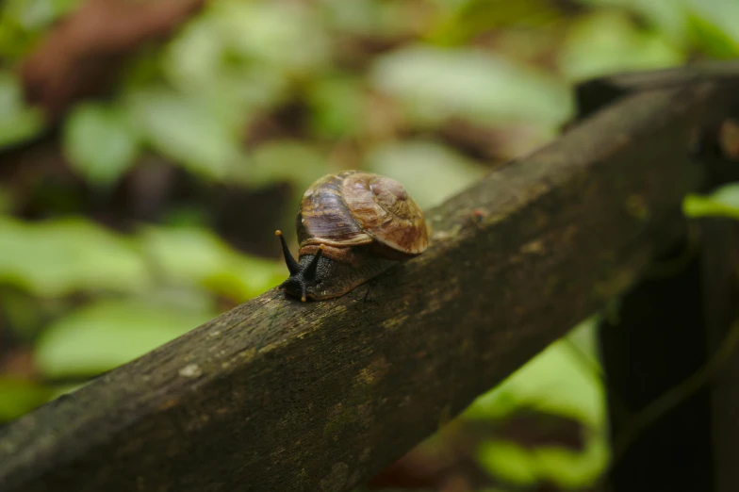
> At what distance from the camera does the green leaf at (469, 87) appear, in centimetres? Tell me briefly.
44.9 cm.
